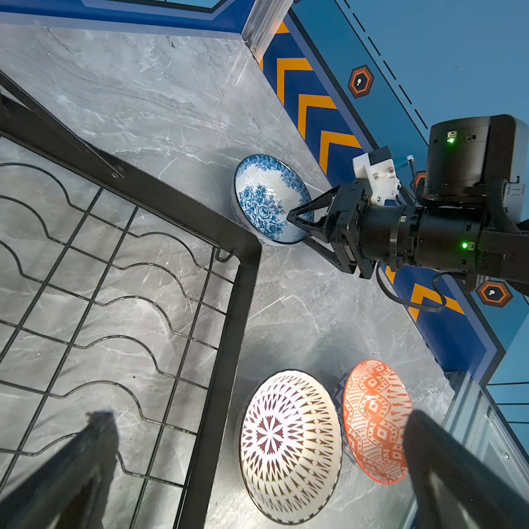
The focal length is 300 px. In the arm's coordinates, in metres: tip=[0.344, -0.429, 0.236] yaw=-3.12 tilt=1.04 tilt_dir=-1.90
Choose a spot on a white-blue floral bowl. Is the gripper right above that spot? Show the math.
White-blue floral bowl: pixel (269, 190)
Spot straight below the gripper: (133, 427)
Error right in the image ~ 0.126 m
Error up in the image ~ 0.276 m
Image right, in the arm's axes = (cos(yaw), sin(yaw)) = (cos(-3.12), sin(-3.12)) = (-1.000, -0.022)
Image up, in the arm's axes = (-sin(yaw), cos(yaw)) = (0.022, -1.000)
Move = error right * image right + error up * image up = 0.126 * (-1.000, -0.022) + 0.276 * (0.022, -1.000) = (-0.120, -0.279) m
Target = tip + move = (0.344, -0.429) + (-0.120, -0.279) = (0.224, -0.708) m
Distance to move = sqrt((-0.120)**2 + (-0.279)**2) = 0.304 m
Lined up (within 0.02 m)? 0.304 >= 0.02, so no
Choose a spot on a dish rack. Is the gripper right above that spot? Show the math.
Dish rack: pixel (51, 291)
Spot straight below the gripper: (133, 427)
Error right in the image ~ -0.086 m
Error up in the image ~ 0.099 m
Image right, in the arm's axes = (cos(yaw), sin(yaw)) = (cos(-3.12), sin(-3.12)) = (-1.000, -0.022)
Image up, in the arm's axes = (-sin(yaw), cos(yaw)) = (0.022, -1.000)
Move = error right * image right + error up * image up = -0.086 * (-1.000, -0.022) + 0.099 * (0.022, -1.000) = (0.088, -0.097) m
Target = tip + move = (0.344, -0.429) + (0.088, -0.097) = (0.432, -0.526) m
Distance to move = sqrt(0.088**2 + (-0.097)**2) = 0.131 m
Lined up (within 0.02 m)? 0.131 >= 0.02, so no
